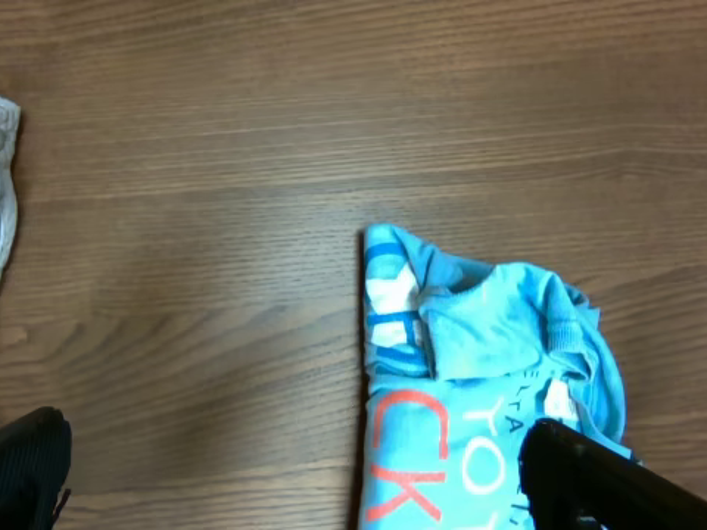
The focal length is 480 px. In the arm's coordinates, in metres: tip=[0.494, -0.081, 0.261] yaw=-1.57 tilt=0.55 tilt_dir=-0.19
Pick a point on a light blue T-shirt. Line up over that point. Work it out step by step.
Light blue T-shirt: pixel (489, 355)
Spot straight below the gripper: (254, 340)
Gap right in the image: about 0.148 m
Gap up in the image: about -0.003 m
Image right, in the arm's axes = (cos(yaw), sin(yaw)) = (cos(-1.57), sin(-1.57)) = (0.001, -1.000)
Image up, in the arm's axes = (-sin(yaw), cos(yaw)) = (1.000, 0.001)
Move = gap right * image right + gap up * image up = 0.148 * (0.001, -1.000) + (-0.003) * (1.000, 0.001) = (-0.003, -0.148) m
Target = tip + move = (0.494, -0.081) + (-0.003, -0.148) = (0.491, -0.229) m
Distance to move = sqrt((-0.003)^2 + (-0.148)^2) = 0.148 m
Lined up before moving (within 0.02 m)? 0.148 >= 0.02, so no
